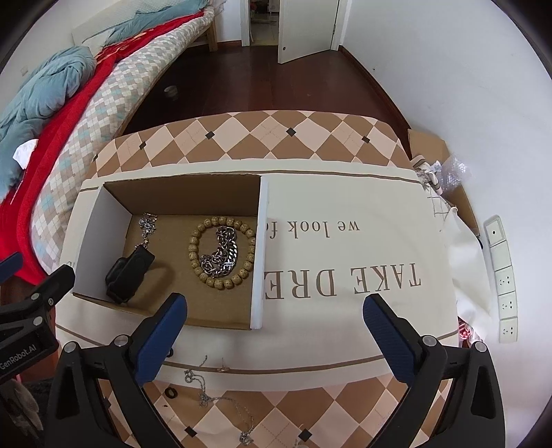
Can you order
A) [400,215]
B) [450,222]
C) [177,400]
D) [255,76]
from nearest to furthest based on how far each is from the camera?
[177,400] → [400,215] → [450,222] → [255,76]

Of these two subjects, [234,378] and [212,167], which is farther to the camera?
[212,167]

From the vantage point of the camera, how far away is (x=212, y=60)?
1.29 m

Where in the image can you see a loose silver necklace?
[204, 397]

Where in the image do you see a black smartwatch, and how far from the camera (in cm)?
[129,272], 15.6 cm

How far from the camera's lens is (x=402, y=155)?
285 mm

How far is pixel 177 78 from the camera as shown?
3.856ft

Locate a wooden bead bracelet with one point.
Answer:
[223,253]

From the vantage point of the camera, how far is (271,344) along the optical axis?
7.29 inches

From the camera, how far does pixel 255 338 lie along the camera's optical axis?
0.19m

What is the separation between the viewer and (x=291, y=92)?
1.06m

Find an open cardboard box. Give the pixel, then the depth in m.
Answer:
(179,193), 0.193 m

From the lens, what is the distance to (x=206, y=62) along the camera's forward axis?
4.192 feet

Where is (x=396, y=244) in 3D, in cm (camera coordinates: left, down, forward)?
(-14.8, 1.2, 22.7)

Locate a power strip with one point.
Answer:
(502, 276)

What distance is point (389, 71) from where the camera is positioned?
2.951 ft

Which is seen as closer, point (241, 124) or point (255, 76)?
point (241, 124)

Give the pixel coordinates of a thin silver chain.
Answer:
[147,226]

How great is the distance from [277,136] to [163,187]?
0.584ft

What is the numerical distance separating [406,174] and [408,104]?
1010 millimetres

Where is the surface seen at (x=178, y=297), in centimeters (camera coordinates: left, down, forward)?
(5.0, 3.3, 9.9)

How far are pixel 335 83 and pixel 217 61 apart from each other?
971 millimetres

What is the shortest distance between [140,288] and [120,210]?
3.79 inches
